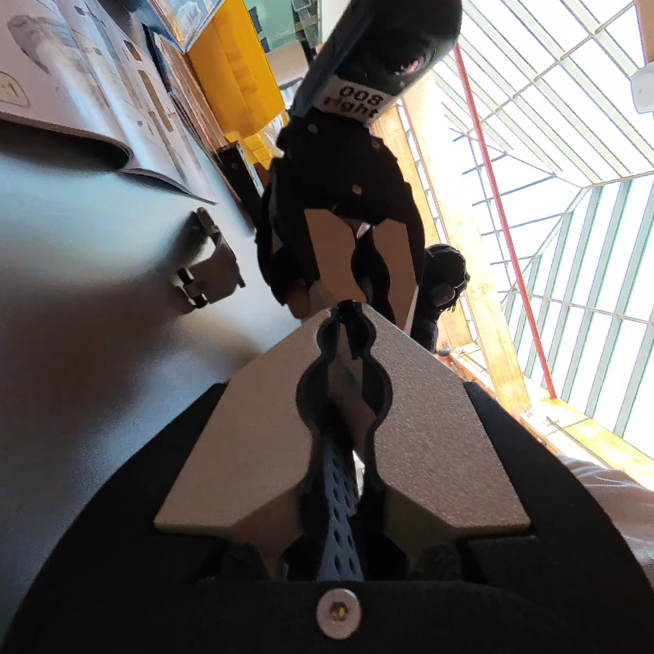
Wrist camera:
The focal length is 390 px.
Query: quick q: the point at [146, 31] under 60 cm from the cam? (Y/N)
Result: Y
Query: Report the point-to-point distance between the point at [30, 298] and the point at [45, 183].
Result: Close to 5.3 cm.
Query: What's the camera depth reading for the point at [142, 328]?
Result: Around 16.3 cm.
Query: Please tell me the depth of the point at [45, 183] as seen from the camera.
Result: 14.3 cm, roughly.
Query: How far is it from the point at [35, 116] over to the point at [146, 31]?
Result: Close to 34.5 cm.
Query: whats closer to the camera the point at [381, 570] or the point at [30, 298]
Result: It looks like the point at [30, 298] is nearer.
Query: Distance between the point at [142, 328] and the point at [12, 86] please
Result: The distance is about 8.5 cm.
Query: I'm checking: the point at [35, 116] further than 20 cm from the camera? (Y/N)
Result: N
